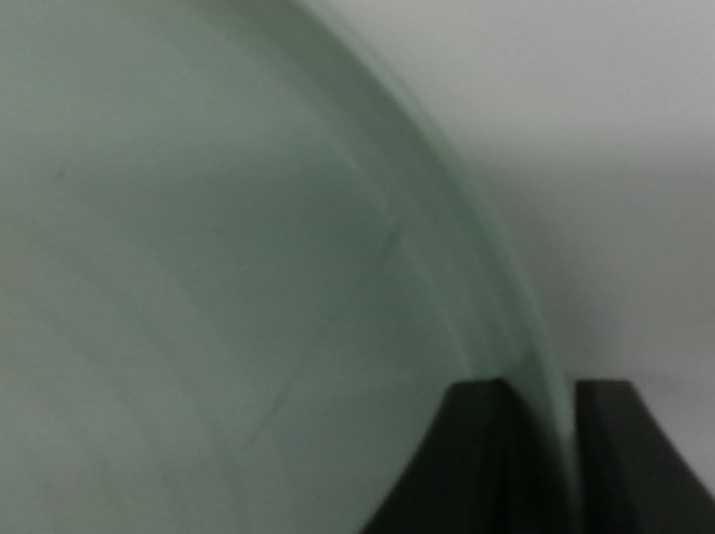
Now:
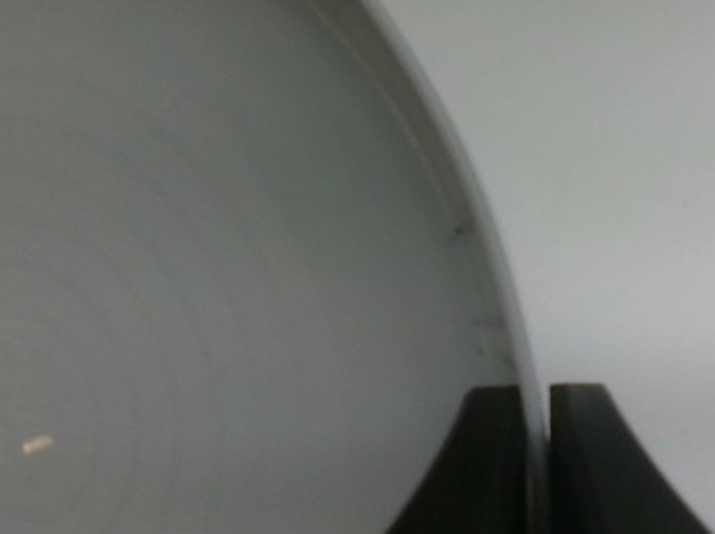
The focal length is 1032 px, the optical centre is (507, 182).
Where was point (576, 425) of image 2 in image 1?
on the gripper
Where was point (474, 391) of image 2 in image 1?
on the gripper
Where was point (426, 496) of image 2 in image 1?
on the gripper
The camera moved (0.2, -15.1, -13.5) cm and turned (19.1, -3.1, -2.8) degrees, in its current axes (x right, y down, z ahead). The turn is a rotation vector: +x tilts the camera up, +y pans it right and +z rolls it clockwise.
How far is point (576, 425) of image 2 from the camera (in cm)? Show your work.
In image 1: it moves with the camera, so can't triangulate
Depth ≈ 10.1 cm
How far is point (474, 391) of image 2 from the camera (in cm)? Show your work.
In image 1: it moves with the camera, so can't triangulate
Depth ≈ 11.1 cm
